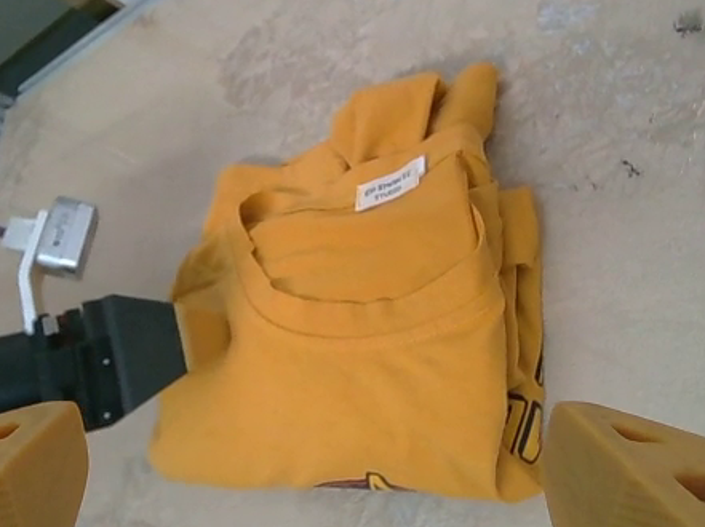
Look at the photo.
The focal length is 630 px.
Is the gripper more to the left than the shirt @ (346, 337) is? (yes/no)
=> yes
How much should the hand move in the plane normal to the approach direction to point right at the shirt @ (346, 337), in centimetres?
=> 1 cm right, then 12 cm down.
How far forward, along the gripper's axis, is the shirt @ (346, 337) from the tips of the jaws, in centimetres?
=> 17 cm forward.
